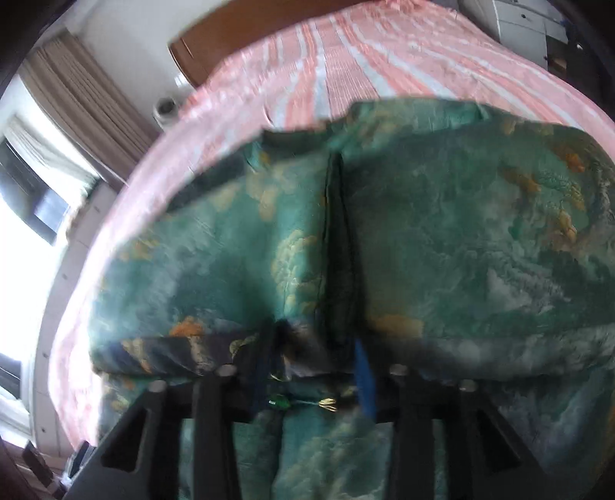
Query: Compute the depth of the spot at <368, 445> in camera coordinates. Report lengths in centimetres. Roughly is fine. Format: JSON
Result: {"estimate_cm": 8}
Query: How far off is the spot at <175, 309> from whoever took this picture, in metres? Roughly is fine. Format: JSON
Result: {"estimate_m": 0.13}
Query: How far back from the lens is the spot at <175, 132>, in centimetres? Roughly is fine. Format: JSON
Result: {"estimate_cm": 71}
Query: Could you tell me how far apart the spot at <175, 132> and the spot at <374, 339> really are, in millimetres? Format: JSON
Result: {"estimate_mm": 989}
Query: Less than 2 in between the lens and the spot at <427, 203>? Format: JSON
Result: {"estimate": false}
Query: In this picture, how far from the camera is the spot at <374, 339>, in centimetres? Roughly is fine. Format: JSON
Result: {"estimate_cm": 9}
